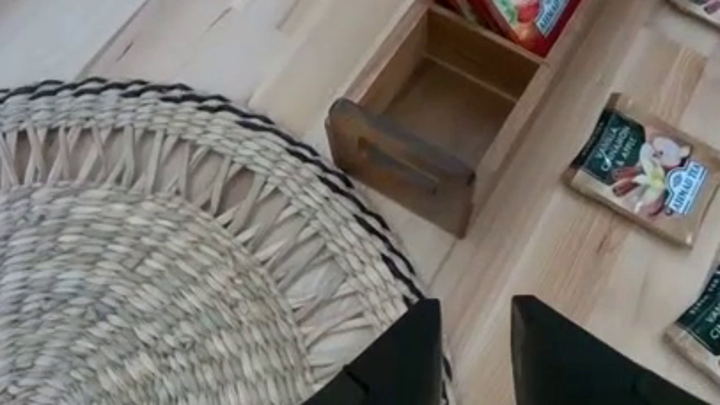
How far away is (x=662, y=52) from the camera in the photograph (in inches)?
12.77

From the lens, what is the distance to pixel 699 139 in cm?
29.9

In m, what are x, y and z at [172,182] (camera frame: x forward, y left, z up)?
(0.308, 0.095, 0.010)

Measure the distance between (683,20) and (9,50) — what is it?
1.295 ft

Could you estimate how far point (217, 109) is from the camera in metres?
0.324

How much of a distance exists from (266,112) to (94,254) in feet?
0.369

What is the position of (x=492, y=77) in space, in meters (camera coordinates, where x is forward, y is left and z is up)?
(0.300, -0.070, 0.066)

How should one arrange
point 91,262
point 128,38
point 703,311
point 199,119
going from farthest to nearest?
point 128,38 → point 199,119 → point 91,262 → point 703,311

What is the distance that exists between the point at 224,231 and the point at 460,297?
122 mm

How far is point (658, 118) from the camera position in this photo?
0.307m

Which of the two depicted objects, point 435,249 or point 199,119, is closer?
point 435,249

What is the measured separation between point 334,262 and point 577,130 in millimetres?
151

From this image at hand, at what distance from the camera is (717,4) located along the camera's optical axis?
32.9 cm

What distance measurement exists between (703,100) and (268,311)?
0.266 metres

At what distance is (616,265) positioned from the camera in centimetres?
27.8

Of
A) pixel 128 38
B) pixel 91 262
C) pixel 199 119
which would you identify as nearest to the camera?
pixel 91 262

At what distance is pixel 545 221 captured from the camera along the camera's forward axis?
0.291 m

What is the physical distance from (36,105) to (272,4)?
0.140 m

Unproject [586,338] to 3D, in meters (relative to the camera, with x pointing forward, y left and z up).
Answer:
(0.083, -0.034, -0.020)

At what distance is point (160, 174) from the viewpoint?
1.020 feet

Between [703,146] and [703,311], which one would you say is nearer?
[703,311]

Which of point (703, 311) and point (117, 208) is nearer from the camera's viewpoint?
point (703, 311)

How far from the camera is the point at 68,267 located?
29.3cm
